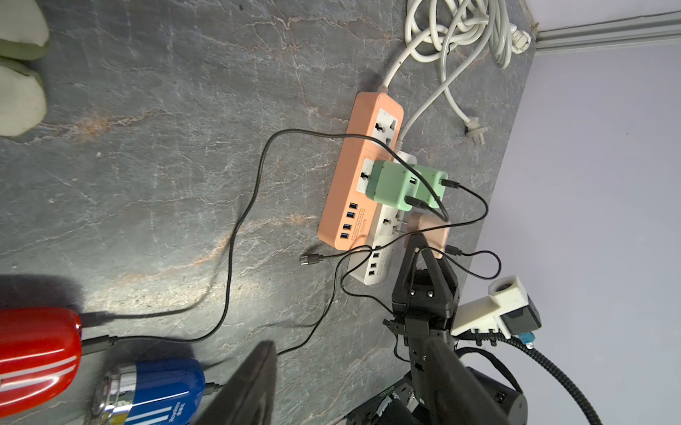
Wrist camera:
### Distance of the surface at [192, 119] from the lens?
Approximately 196mm.

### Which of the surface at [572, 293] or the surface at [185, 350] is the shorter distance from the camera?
The surface at [185, 350].

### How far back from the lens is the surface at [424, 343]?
Approximately 291mm.

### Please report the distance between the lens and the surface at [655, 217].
Approximately 496mm.

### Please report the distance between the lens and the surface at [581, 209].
Approximately 567mm.

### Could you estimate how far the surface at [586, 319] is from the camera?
Approximately 561mm.

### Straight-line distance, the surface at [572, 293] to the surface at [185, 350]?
Approximately 719mm.

